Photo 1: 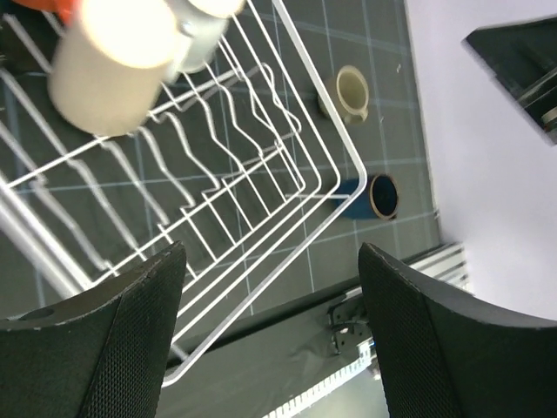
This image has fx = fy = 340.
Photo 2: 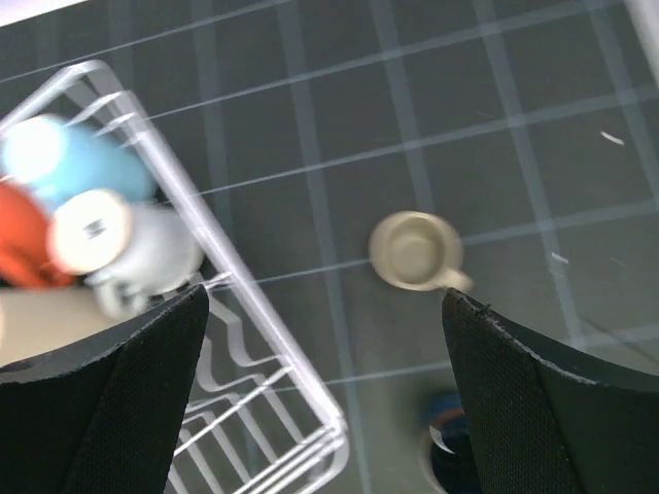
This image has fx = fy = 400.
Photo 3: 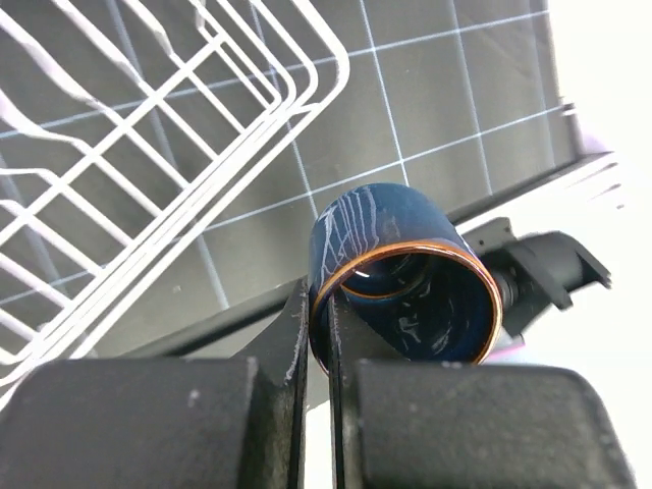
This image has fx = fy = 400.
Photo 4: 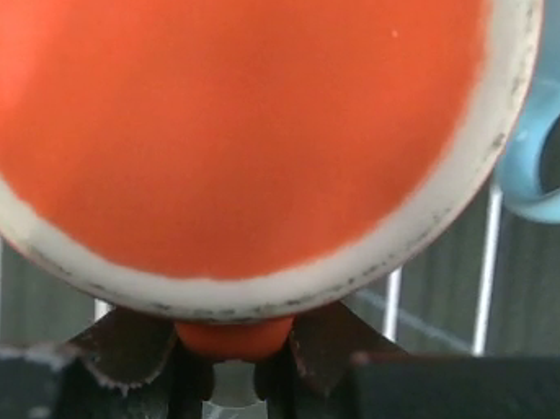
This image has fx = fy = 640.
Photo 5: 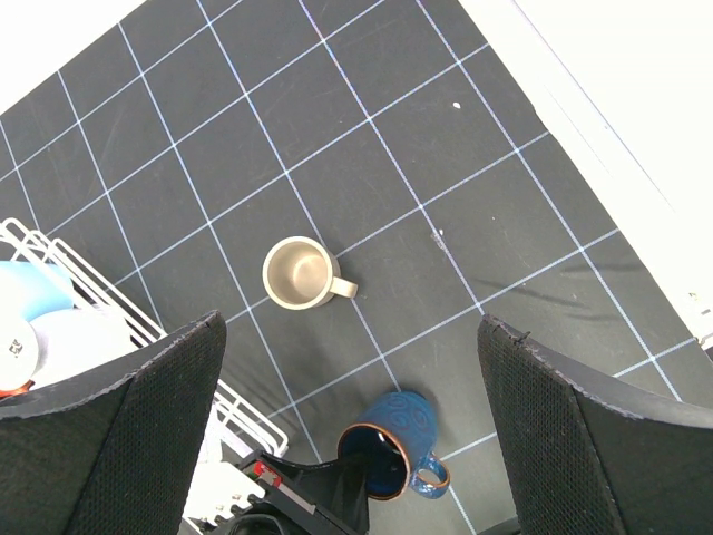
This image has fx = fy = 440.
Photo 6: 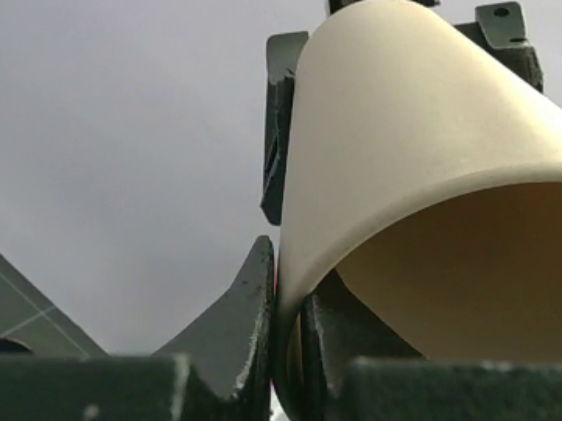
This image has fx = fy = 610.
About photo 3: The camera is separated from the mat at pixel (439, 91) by 41.2 centimetres.
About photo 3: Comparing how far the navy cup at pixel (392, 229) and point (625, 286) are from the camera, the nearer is the navy cup at pixel (392, 229).
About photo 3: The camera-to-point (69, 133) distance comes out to 28.9 centimetres.
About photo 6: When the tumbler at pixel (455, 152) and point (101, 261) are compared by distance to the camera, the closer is the tumbler at pixel (455, 152).
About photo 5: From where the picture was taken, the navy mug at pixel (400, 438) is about 33.0 centimetres away.
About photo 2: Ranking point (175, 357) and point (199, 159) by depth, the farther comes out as point (199, 159).
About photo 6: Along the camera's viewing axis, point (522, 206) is 16.1 centimetres out.
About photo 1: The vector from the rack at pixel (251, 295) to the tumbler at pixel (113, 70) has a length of 21.8 centimetres.
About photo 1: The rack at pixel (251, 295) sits 32.6 centimetres from the camera.
